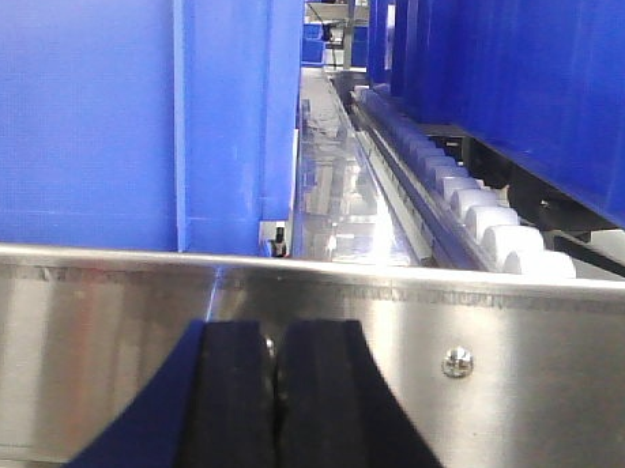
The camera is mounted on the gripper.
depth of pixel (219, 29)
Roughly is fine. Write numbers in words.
Twenty-one centimetres

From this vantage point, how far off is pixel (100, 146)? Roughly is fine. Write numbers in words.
Twenty-one centimetres

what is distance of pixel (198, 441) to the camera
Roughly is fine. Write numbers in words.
Eight centimetres

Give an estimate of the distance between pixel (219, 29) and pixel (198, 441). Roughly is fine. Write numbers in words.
Fifteen centimetres

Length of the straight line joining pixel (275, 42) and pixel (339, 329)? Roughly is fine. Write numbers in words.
Fifteen centimetres

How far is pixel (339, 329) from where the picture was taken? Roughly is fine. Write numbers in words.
Ten centimetres

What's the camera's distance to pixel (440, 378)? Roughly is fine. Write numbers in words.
Twenty-two centimetres

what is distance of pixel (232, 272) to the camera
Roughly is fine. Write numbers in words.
Twenty-four centimetres

